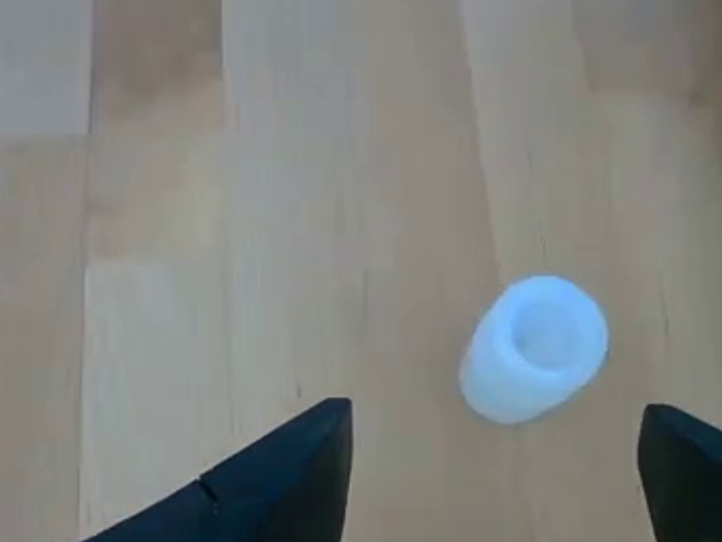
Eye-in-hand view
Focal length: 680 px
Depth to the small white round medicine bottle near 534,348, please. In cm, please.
17 centimeters

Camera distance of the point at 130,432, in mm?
221 millimeters

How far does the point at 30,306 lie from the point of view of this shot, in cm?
24 centimeters

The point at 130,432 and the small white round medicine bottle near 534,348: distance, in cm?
13 centimeters

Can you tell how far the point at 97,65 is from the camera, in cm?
27 centimeters

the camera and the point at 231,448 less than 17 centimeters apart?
No

